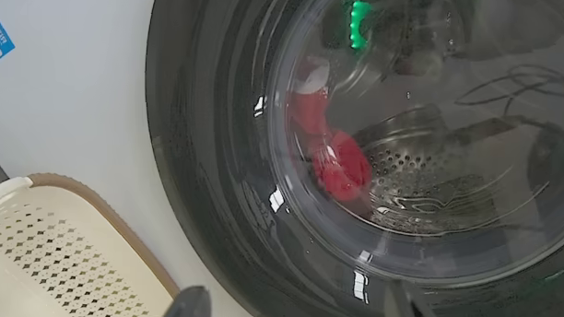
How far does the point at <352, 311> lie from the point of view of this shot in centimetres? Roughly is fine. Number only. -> 40
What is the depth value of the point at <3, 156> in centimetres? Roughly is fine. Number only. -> 48
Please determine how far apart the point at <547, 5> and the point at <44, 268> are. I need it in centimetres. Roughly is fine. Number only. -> 52
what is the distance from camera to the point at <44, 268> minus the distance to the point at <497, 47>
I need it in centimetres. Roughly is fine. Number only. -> 13
